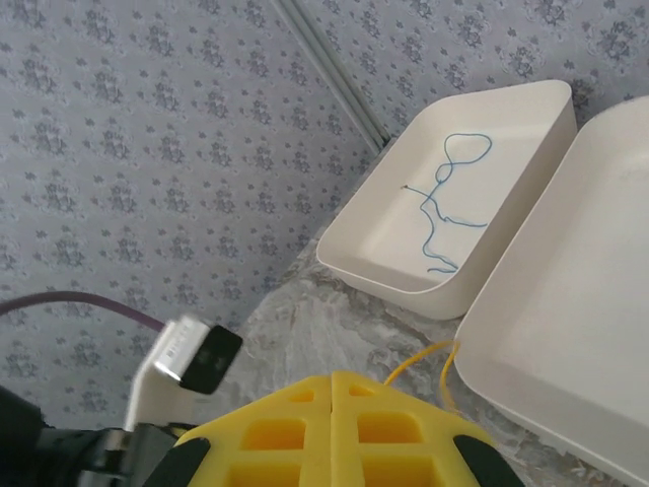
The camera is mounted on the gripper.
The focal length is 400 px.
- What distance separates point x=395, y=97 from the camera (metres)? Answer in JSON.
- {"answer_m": 0.788}
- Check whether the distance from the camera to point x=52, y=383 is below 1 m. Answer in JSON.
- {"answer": true}
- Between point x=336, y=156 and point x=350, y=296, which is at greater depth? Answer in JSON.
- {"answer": "point x=336, y=156"}
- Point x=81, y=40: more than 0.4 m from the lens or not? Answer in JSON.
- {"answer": true}
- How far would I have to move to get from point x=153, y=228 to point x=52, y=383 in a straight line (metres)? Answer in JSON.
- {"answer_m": 0.292}
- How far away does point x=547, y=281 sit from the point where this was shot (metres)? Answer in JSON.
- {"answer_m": 0.417}
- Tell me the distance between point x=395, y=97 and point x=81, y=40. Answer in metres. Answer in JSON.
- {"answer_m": 0.543}
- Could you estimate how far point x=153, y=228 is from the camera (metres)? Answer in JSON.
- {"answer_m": 0.681}
